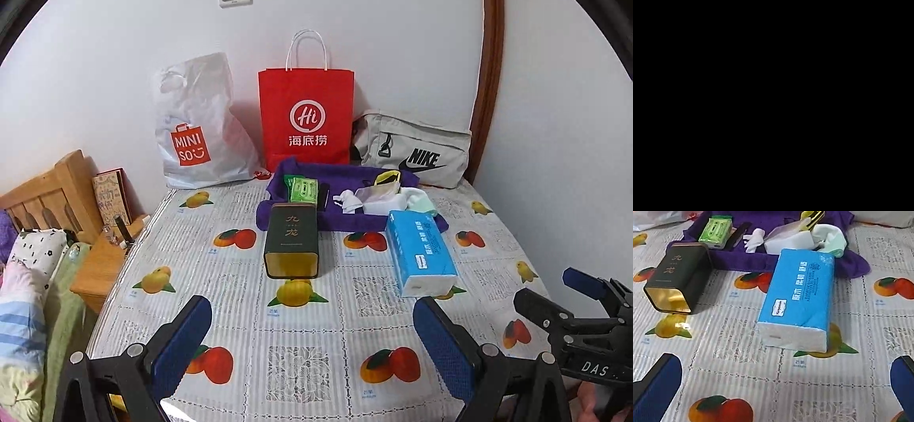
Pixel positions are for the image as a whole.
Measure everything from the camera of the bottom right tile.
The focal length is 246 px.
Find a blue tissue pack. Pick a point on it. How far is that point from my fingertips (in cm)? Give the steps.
Where the fingertips would meet: at (789, 353), depth ≈ 12.9 cm
Blue tissue pack: at (799, 291), depth ≈ 33.0 cm
Forward = object depth - fingertip depth = 33.0 - 12.9 = 20.1 cm
Right of the fingertips ≈ 1.6 cm
Down from the fingertips ≈ -2.9 cm
Total distance = √(forward² + right² + down²) = √(20.1² + 1.6² + (-2.9)²) = 20.4 cm
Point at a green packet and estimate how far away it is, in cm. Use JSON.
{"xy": [714, 229], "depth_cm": 49.4}
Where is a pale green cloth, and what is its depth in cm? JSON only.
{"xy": [835, 243], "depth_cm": 44.0}
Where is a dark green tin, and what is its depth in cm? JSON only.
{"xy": [680, 277], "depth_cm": 35.9}
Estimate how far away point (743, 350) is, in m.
0.333
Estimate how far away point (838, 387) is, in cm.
28.6
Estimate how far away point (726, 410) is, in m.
0.270
